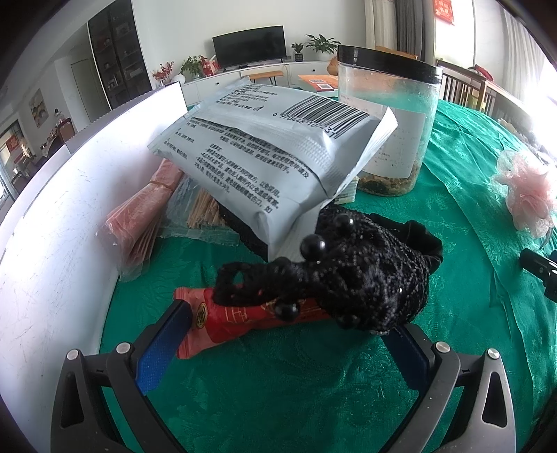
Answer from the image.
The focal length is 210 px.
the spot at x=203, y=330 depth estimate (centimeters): 9.3
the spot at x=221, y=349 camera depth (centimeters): 10.3
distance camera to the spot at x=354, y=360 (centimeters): 9.3
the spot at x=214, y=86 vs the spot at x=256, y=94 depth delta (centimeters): 192.4
